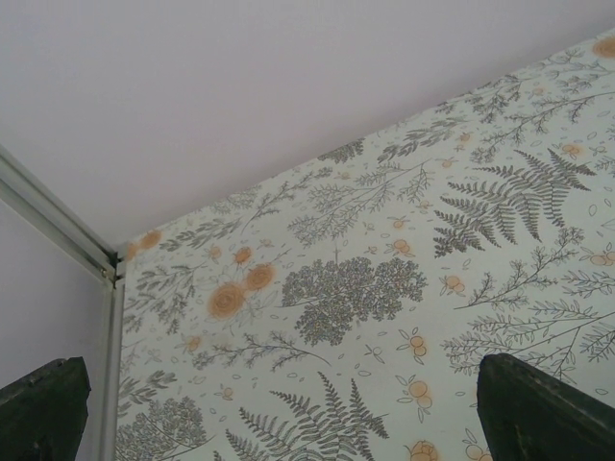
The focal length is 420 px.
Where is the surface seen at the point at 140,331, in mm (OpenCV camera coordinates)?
(-174, 106, 420)

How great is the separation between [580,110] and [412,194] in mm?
183

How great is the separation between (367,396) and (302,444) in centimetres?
6.0

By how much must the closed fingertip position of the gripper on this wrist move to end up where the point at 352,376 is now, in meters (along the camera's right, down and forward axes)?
(0.041, 0.080, 0.235)

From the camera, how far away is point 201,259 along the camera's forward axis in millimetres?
459

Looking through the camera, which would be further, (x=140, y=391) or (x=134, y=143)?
(x=134, y=143)

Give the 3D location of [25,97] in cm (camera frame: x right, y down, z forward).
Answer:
(-28.5, -13.5, 39.4)

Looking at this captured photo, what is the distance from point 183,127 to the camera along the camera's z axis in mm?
458

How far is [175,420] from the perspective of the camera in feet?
1.141

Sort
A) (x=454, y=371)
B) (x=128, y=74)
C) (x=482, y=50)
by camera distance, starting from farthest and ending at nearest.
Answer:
1. (x=482, y=50)
2. (x=128, y=74)
3. (x=454, y=371)

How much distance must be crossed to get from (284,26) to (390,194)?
20.2 cm

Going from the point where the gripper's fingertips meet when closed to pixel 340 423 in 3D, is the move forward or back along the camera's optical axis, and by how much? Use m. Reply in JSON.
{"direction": "forward", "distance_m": 0.215}

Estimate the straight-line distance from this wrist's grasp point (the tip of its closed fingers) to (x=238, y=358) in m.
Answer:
0.290

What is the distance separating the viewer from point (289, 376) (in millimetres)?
344

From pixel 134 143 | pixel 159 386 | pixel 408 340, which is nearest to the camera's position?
pixel 408 340

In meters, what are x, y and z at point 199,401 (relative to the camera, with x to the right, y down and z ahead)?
(-0.094, 0.148, 0.352)

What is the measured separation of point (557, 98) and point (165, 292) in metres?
0.461

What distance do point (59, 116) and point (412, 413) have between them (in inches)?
17.09

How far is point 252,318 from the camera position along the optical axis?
390mm

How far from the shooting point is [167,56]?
40.7 centimetres

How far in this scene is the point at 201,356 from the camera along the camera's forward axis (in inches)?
14.97

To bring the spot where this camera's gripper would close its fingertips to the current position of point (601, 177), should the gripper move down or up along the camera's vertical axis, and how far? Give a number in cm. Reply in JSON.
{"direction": "up", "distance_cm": 8.0}

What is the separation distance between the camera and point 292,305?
0.387 meters

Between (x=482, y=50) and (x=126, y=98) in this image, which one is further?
(x=482, y=50)

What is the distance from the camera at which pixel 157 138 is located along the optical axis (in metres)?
0.458

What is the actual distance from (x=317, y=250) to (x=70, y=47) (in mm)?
310

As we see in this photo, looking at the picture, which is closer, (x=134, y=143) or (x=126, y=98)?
(x=126, y=98)
